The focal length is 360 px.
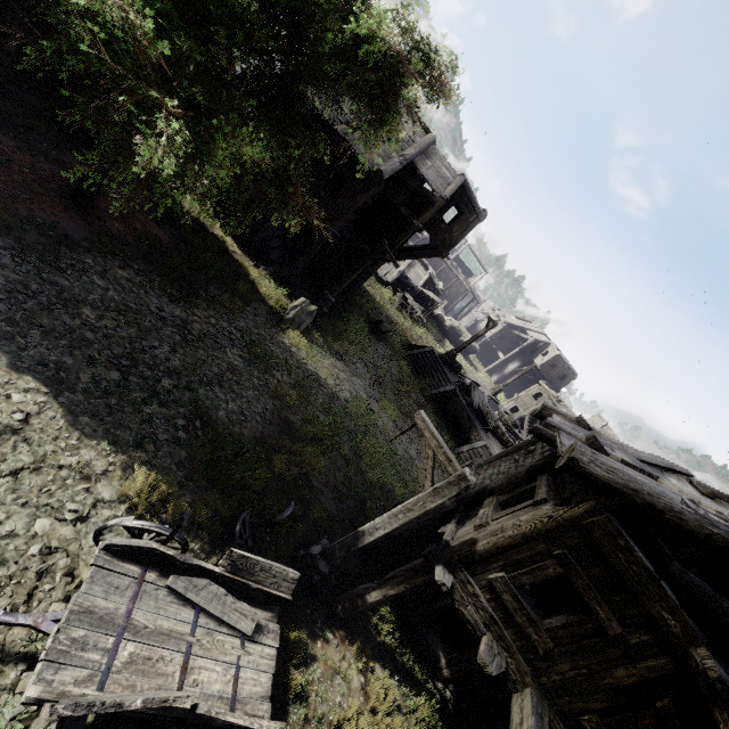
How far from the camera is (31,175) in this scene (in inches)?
376

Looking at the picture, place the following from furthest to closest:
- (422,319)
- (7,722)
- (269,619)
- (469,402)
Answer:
1. (422,319)
2. (469,402)
3. (269,619)
4. (7,722)

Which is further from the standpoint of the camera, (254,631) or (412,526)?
(412,526)

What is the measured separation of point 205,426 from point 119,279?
462cm

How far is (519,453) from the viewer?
1034cm

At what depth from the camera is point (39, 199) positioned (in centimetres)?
914

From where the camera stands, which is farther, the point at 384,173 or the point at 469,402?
the point at 469,402

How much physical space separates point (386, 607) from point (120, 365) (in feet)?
28.0

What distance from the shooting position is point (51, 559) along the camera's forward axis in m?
4.82

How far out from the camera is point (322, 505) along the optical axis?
9680 millimetres

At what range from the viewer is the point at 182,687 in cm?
436

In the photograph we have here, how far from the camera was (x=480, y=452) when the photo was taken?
2236cm

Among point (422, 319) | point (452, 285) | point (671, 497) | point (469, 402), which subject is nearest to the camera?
point (671, 497)

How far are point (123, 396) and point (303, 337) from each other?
8.52 metres

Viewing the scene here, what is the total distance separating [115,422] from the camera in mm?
6797

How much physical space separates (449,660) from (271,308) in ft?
42.5

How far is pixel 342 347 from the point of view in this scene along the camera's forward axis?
18859 mm

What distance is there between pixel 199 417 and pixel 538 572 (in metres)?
7.49

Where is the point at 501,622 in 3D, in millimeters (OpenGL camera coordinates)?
(2456, -4617, -6523)

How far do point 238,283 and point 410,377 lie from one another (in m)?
13.8

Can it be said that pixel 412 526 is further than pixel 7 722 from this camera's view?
Yes

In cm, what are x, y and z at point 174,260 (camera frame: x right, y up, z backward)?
(-611, 336, -1174)

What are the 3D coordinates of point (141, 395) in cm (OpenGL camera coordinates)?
(-463, -65, -757)
